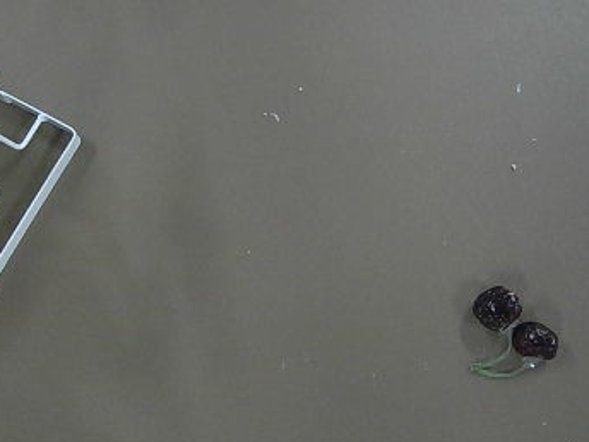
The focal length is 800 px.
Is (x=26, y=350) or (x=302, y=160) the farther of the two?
(x=302, y=160)

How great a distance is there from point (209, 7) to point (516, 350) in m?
0.298

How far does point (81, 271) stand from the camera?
49.7 centimetres

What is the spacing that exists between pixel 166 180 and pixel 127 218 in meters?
0.035

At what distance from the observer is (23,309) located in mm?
491

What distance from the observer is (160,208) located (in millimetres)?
508

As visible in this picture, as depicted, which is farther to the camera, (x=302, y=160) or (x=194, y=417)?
(x=302, y=160)

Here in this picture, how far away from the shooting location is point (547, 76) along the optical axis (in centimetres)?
53.7

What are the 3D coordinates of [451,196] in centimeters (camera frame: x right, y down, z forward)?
(10.1, -1.6, 51.8)

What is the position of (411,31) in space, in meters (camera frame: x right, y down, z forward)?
(0.080, -0.129, 0.539)

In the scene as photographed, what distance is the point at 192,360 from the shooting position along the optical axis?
0.490 metres

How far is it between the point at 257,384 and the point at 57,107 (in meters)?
0.221

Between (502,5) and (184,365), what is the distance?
322 millimetres

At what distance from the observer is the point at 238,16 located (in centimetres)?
53.6

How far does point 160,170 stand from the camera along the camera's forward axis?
1.681ft

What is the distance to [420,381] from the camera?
0.494m

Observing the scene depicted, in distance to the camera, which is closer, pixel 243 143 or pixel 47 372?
pixel 47 372

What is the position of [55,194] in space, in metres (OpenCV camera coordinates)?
(-0.153, -0.017, 0.506)

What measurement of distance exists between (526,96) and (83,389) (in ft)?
1.121

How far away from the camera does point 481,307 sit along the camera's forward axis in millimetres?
491

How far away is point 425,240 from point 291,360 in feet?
0.373
